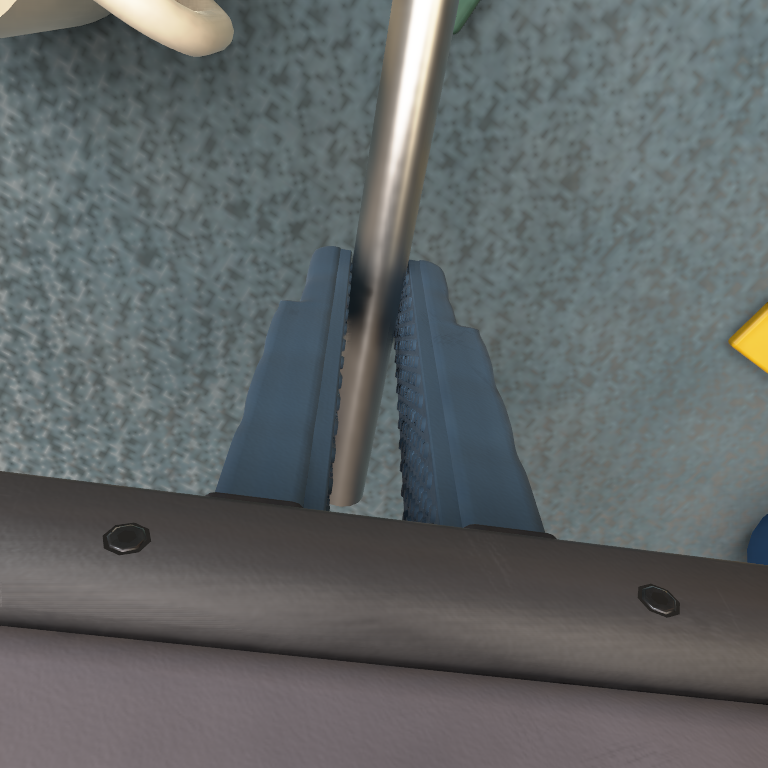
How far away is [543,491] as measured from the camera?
13.61 inches

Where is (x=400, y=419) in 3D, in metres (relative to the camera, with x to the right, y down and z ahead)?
(0.004, 0.008, 0.160)

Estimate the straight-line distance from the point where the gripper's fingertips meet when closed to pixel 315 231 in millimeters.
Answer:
83

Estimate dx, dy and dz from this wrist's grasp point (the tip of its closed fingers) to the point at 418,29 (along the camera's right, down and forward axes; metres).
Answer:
(0.011, -0.055, -0.046)

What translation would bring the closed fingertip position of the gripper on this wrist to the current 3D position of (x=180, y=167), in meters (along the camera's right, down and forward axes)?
(-0.076, -0.056, 0.058)

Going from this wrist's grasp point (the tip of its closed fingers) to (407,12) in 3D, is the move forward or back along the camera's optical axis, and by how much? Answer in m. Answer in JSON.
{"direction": "back", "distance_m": 0.047}

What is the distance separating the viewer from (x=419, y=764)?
0.178 ft

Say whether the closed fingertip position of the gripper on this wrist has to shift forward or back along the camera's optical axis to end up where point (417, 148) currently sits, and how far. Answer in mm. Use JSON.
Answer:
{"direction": "back", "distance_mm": 32}

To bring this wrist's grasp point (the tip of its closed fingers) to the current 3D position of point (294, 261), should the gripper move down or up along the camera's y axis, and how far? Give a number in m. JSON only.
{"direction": "up", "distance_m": 0.023}

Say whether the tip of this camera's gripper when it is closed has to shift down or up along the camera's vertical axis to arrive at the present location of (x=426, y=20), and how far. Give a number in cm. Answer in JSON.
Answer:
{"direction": "up", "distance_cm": 5.7}

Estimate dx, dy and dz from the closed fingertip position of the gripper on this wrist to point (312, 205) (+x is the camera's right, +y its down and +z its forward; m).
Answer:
(-0.026, -0.044, 0.066)

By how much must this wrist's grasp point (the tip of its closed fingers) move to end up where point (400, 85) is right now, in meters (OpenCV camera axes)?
(0.007, -0.045, -0.040)

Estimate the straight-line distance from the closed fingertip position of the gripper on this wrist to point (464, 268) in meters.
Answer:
0.091

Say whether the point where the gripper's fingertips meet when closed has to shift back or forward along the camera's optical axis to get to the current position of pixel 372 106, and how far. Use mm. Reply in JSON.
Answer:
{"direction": "forward", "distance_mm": 48}

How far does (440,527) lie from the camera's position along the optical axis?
8.1 cm

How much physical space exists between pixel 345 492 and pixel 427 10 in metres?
0.143

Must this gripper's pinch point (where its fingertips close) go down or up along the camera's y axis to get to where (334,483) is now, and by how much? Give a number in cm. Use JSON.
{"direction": "down", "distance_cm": 6.1}

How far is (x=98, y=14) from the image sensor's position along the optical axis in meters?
0.222
